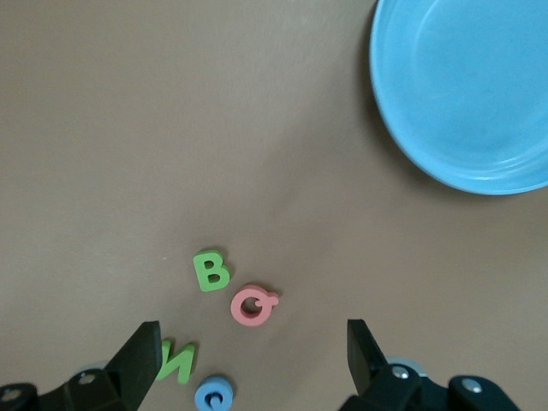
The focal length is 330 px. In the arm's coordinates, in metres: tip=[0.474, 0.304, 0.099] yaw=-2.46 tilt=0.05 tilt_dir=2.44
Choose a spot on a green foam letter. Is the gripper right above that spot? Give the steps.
Green foam letter: pixel (214, 276)
Spot straight below the gripper: (259, 259)
Error right in the image ≈ -0.037 m
Error up in the image ≈ -0.012 m
Image right, in the arm's axes = (cos(yaw), sin(yaw)) = (cos(-2.46), sin(-2.46)) = (-0.777, -0.630)
Image up, in the arm's axes = (-sin(yaw), cos(yaw)) = (0.630, -0.777)
Move = error right * image right + error up * image up = -0.037 * (-0.777, -0.630) + (-0.012) * (0.630, -0.777) = (0.021, 0.033) m
New position = tip + move = (0.474, 0.304) + (0.021, 0.033) = (0.495, 0.337) m
Length of the move = sqrt(0.021^2 + 0.033^2) = 0.039 m
Lined up (within 0.02 m)? 0.039 >= 0.02, so no
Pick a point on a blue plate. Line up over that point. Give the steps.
Blue plate: pixel (459, 66)
Spot straight below the gripper: (259, 259)
Error right in the image ≈ 0.150 m
Error up in the image ≈ 0.145 m
Image right, in the arm's axes = (cos(yaw), sin(yaw)) = (cos(-2.46), sin(-2.46)) = (-0.777, -0.630)
Image up, in the arm's axes = (-sin(yaw), cos(yaw)) = (0.630, -0.777)
Move = error right * image right + error up * image up = 0.150 * (-0.777, -0.630) + 0.145 * (0.630, -0.777) = (-0.025, -0.207) m
New position = tip + move = (0.474, 0.304) + (-0.025, -0.207) = (0.449, 0.097) m
Length of the move = sqrt((-0.025)^2 + (-0.207)^2) = 0.209 m
Lined up to begin with (within 0.02 m)? 0.209 >= 0.02, so no
